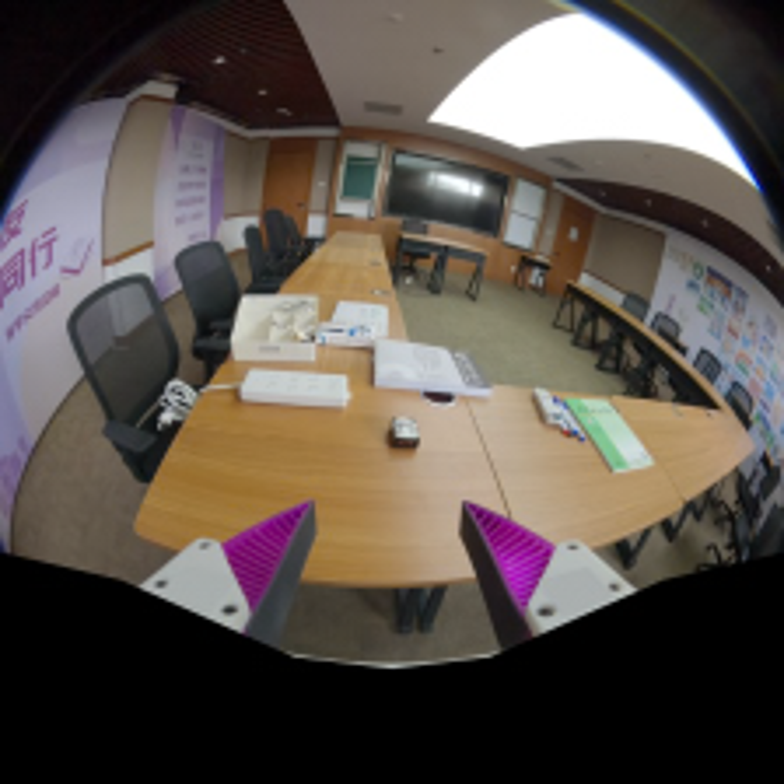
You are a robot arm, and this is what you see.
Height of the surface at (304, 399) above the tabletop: 0.02 m
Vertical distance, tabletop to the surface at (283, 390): 0.03 m
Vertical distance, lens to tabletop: 0.39 m
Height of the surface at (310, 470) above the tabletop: 0.00 m
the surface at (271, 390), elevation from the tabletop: 0.03 m
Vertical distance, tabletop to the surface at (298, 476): 0.00 m
